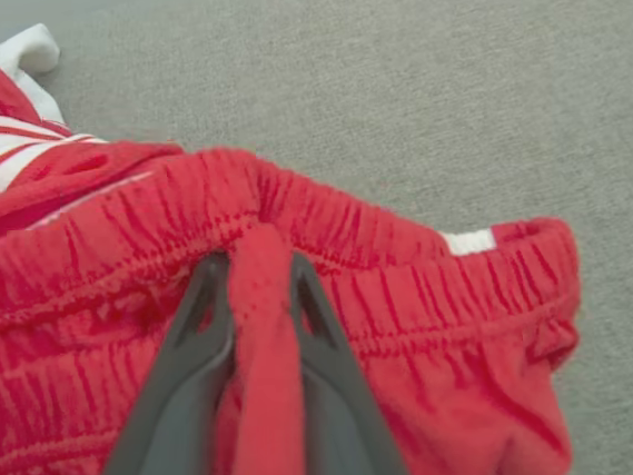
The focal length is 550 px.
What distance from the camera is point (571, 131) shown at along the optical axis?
0.782 feet

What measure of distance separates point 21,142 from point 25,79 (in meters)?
0.091

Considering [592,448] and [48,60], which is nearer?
[592,448]

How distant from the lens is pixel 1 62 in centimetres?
26.2

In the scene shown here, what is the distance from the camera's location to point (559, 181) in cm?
22.5

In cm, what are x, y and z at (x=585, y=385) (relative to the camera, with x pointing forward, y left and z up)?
(18.3, -8.4, -4.7)

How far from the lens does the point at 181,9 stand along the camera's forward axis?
0.337 meters

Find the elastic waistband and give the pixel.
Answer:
(150, 258)

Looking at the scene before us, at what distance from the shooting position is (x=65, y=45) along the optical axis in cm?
33.0

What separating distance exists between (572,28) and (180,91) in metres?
0.193

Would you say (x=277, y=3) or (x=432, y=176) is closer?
(x=432, y=176)

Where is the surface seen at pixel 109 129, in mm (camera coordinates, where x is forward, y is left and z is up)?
(271, 107, 56)

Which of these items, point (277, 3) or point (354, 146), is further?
point (277, 3)

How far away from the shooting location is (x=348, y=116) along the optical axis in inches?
10.08

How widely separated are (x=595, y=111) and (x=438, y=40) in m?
0.081

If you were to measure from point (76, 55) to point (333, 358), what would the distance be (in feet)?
1.018

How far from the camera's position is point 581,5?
0.936ft

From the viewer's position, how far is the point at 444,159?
0.776 feet
